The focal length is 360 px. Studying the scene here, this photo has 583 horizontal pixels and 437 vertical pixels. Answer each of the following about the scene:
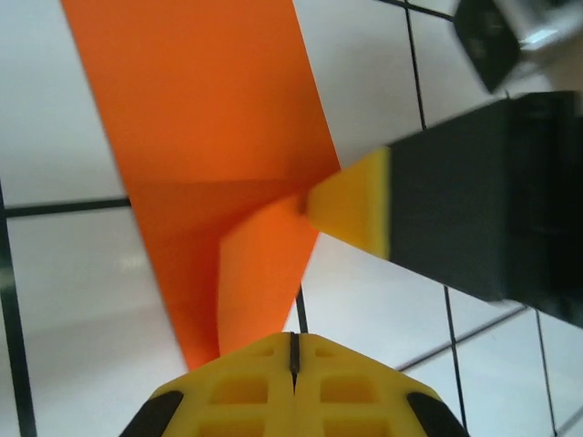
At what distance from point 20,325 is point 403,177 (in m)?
0.123

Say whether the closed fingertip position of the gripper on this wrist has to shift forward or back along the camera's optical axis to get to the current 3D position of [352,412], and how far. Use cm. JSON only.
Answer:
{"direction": "back", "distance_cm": 3.5}

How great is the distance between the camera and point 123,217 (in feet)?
0.406

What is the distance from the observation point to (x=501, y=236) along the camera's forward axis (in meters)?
0.092

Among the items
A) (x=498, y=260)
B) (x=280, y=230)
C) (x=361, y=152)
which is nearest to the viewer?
(x=498, y=260)

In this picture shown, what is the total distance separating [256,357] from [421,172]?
0.068 m

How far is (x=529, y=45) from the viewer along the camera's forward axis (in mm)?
120

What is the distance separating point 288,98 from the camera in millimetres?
162

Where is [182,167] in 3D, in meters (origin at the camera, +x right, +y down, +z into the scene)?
(-0.040, -0.020, 0.135)

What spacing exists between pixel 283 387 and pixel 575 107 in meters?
0.106

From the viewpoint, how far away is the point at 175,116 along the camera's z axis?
0.135 metres

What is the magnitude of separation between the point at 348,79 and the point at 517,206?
4.49 inches

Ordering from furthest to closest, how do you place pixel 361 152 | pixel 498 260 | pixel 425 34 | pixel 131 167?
pixel 425 34 > pixel 361 152 > pixel 131 167 > pixel 498 260

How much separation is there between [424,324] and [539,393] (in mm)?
136

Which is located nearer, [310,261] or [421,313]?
[310,261]

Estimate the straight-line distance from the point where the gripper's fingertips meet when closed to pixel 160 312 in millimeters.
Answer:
59

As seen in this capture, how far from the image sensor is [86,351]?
116mm

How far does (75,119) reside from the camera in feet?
0.387

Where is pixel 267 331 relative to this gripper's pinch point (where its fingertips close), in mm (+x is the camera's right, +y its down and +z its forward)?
(-11, 11, 53)

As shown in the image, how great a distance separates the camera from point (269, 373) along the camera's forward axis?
71 mm

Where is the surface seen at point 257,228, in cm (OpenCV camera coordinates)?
(-1.3, 0.3, 14.6)

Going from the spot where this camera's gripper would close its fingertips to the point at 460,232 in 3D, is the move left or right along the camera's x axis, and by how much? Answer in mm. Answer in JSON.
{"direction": "right", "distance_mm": 45}

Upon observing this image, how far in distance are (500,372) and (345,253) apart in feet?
0.497

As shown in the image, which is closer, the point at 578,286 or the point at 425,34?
the point at 578,286

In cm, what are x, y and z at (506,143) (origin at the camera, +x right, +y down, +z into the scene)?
(5.6, -2.0, 9.3)

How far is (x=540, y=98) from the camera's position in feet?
0.324
